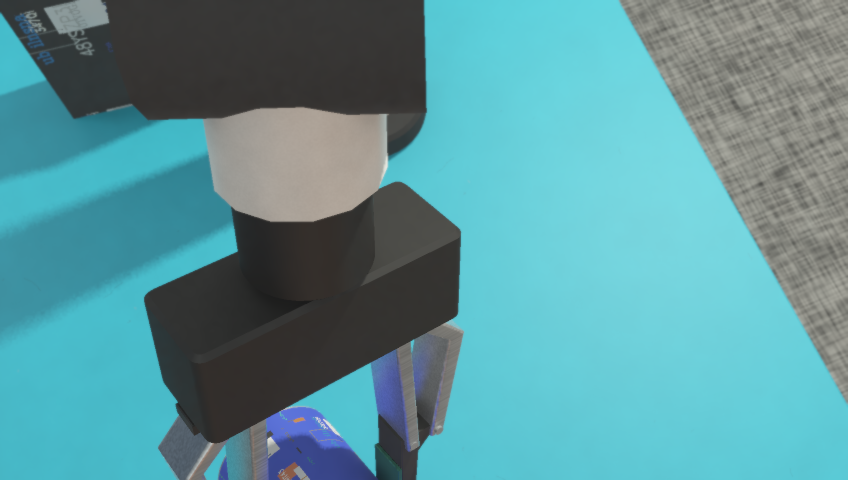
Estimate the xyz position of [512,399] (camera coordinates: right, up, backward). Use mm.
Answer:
(74, -134, -872)

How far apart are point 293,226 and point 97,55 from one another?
1.998 feet

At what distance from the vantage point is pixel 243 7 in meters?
0.286

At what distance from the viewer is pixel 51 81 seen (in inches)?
35.81

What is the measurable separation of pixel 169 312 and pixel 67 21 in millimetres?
545

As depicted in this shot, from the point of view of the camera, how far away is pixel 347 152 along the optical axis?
1.098ft

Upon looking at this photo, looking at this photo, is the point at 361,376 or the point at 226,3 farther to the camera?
the point at 361,376

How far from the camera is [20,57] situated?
999mm

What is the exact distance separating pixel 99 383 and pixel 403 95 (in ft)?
2.149

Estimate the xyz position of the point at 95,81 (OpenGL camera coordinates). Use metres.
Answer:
(-0.293, 0.141, -0.927)

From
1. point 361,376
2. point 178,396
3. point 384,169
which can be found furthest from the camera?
point 361,376

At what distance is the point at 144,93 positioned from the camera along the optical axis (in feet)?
0.999

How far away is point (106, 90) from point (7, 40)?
0.142 metres

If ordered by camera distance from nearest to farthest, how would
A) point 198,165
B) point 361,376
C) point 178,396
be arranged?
point 178,396 → point 361,376 → point 198,165

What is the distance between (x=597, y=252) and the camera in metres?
0.919

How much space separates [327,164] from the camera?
1.095ft

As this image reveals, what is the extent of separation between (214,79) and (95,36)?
61.9 cm

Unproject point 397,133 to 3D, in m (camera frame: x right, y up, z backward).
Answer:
(-0.024, 0.095, -0.927)

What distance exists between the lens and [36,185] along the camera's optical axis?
95.0cm

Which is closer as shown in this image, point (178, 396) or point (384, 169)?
point (384, 169)

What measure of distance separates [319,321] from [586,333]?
1.771ft

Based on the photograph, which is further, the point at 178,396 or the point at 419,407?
the point at 419,407

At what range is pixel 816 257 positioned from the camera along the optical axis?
1.574m
